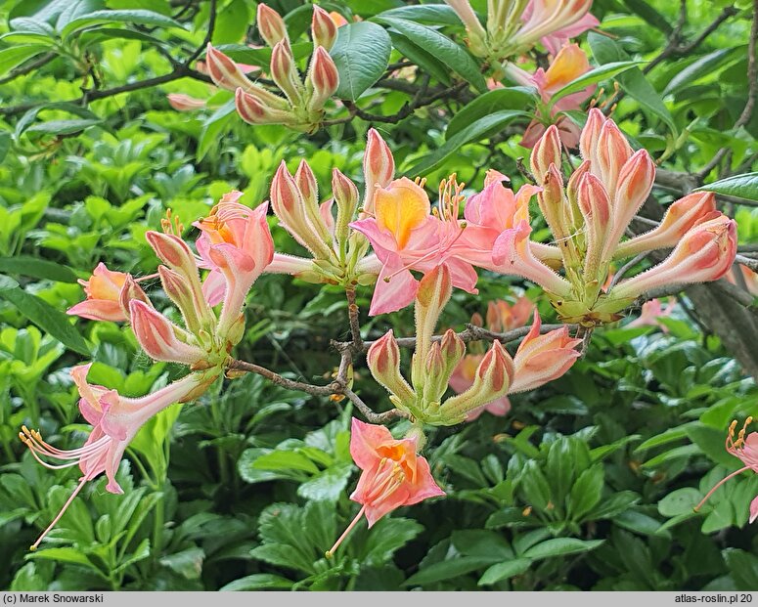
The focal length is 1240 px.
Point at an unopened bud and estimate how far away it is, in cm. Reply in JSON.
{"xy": [376, 167], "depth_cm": 36.9}
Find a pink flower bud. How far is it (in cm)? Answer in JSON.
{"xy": [689, 259], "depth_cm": 34.3}
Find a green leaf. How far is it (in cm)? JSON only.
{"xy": [119, 19], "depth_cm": 48.7}
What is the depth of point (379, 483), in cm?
33.0
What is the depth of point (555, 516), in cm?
50.6
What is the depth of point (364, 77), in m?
0.43
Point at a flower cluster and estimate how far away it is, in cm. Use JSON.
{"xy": [164, 338], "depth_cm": 33.9}
